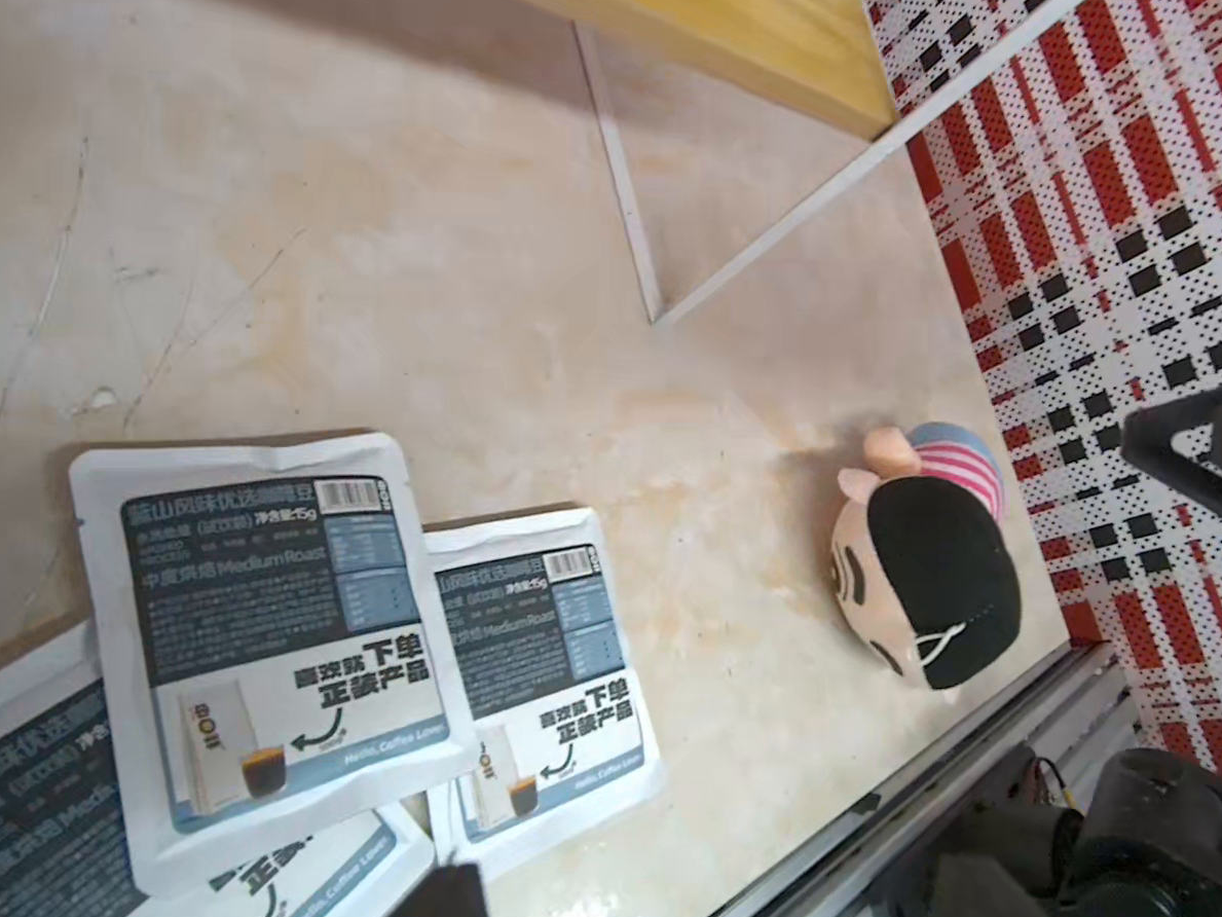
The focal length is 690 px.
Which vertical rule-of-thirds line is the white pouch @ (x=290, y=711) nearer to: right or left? Left
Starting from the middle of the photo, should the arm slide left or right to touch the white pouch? Left
